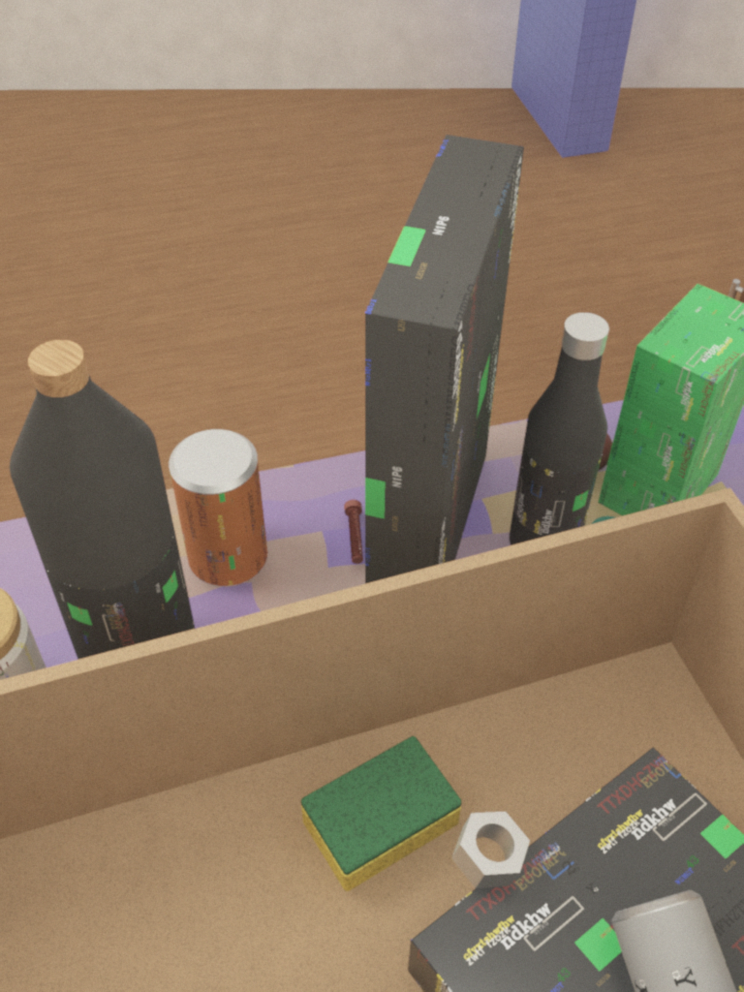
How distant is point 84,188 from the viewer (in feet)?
8.353

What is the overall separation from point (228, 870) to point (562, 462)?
14.60 inches

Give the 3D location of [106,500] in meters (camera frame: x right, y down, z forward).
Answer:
(-0.155, 0.003, 0.626)

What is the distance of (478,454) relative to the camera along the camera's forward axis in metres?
0.893

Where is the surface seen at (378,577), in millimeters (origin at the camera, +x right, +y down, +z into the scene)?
(5, 61, 808)

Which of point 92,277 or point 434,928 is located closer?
point 434,928

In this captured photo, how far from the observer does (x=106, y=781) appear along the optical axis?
0.721 metres

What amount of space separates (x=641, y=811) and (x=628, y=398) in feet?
1.043

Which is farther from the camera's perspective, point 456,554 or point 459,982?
point 456,554

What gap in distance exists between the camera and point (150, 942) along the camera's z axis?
68.7cm

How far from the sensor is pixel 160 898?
70.5 centimetres

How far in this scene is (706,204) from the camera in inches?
98.97

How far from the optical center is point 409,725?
2.593ft

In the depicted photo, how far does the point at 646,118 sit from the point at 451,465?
234.7 cm

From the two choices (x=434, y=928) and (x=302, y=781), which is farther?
(x=302, y=781)

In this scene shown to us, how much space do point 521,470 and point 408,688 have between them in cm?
19.7

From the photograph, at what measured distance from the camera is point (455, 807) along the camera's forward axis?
2.339 ft

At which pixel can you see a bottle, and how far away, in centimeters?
[563,438], 78.3 centimeters
